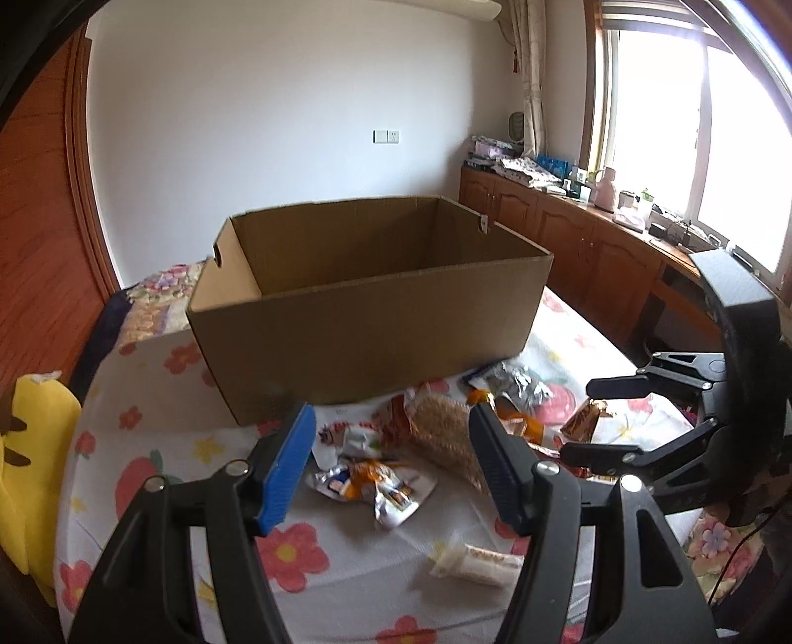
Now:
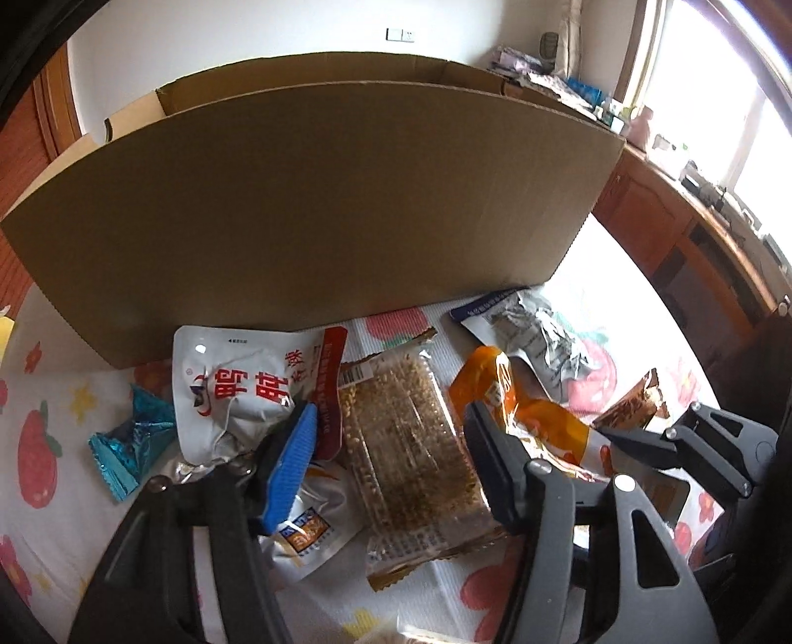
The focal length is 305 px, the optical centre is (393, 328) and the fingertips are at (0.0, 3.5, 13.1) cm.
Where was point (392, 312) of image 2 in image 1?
[428, 383]
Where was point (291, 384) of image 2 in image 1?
[379, 422]
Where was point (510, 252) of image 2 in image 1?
[491, 340]
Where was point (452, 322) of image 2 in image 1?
[463, 383]
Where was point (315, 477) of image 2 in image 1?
[399, 468]
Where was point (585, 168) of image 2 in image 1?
[528, 286]
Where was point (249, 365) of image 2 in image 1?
[351, 420]
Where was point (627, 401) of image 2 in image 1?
[580, 412]
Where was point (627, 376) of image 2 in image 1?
[581, 399]
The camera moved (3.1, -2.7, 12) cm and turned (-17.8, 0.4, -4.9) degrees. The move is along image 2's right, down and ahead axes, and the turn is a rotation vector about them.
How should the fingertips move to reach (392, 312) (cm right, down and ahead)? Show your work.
Match in image 1: (428, 383)
Lens distortion: small
Corrected for the turn = (428, 383) rotated by (17.8, -0.4, 4.9) degrees = (425, 290)
Shift in x = 425 − 392 = 33 px
Pixels from centre = 425 − 393 = 32 px
Depth = (focal length × move right − pixels from centre × move ahead) / shift = (305 × 3.1 − 32 × 12) / 33 = (945.5 − 384) / 33 = 561.5 / 33 = 17.0 cm
Right of the camera = (x − centre x) × depth / focal length = (392 − 393) × 17.0 / 305 = -0.1 cm
Down from the camera = (y − centre y) × depth / focal length = (312 − 328) × 17.0 / 305 = -0.9 cm
From the fingertips = (right, down, depth) − fingertips = (-0.1, -0.9, 17.0) − (0.0, 3.5, 13.1) = (-0.1, -4.4, 3.9) cm
Between the fingers? no
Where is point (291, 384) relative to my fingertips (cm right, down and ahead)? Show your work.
Match in image 1: (379, 422)
Lens distortion: small
Corrected for the turn = (379, 422) rotated by (17.8, -0.4, 4.9) degrees = (374, 323)
Shift in x = 374 − 291 = 83 px
Pixels from centre = 374 − 393 = -19 px
Depth = (focal length × move right − pixels from centre × move ahead) / shift = (305 × 3.1 − (-19) × 12) / 83 = (945.5 − (-228)) / 83 = 1173.5 / 83 = 14.1 cm
Right of the camera ≈ -4.9 cm
Down from the camera ≈ 2.7 cm
From the fingertips = (right, down, depth) − fingertips = (-4.9, 2.7, 14.1) − (0.0, 3.5, 13.1) = (-4.9, -0.8, 1.0) cm
Between the fingers? maybe
